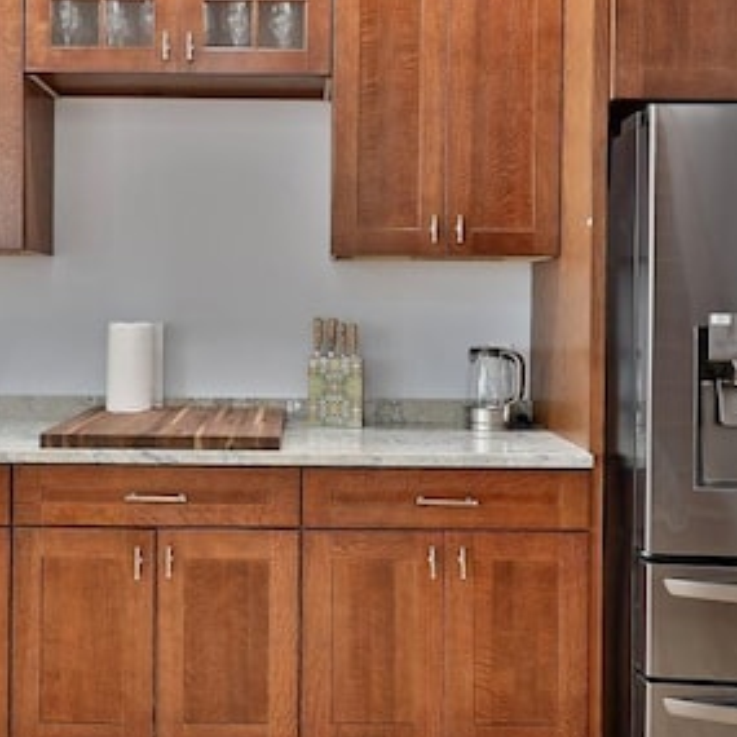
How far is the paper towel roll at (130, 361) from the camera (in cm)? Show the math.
Edges: (132, 321), (130, 413)
Actual span: about 28.8 cm
Span in pixels = sqrt((132 - 130)^2 + (413 - 321)^2) = 92 px
Focal length: about 1070 px
Depth = focal length * actual span / span in pixels = 1070 * 28.8 / 92 = 335.0 cm
